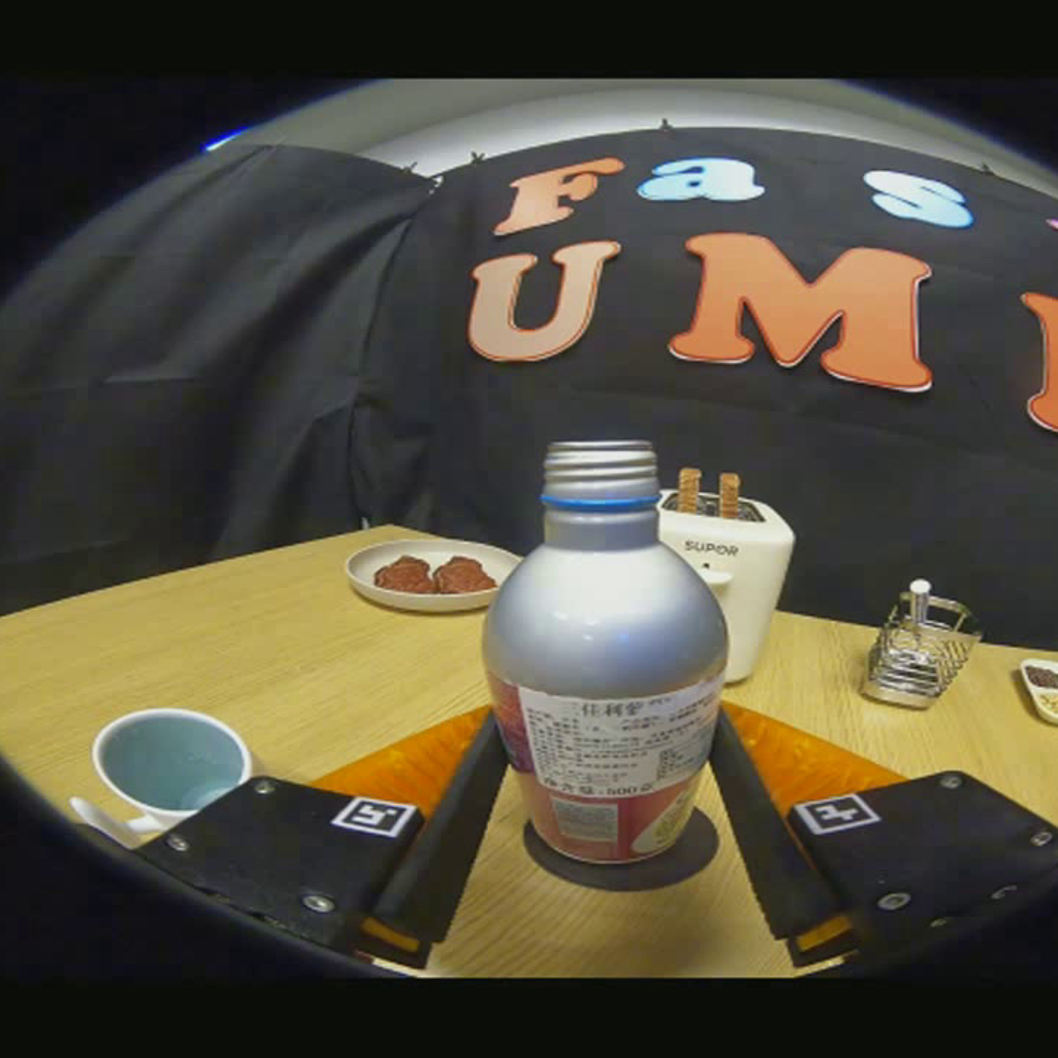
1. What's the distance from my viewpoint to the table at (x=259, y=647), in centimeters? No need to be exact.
33
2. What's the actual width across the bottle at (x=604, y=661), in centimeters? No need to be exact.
6
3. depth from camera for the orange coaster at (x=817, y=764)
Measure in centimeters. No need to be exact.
10
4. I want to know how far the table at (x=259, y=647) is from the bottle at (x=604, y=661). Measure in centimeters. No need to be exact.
38
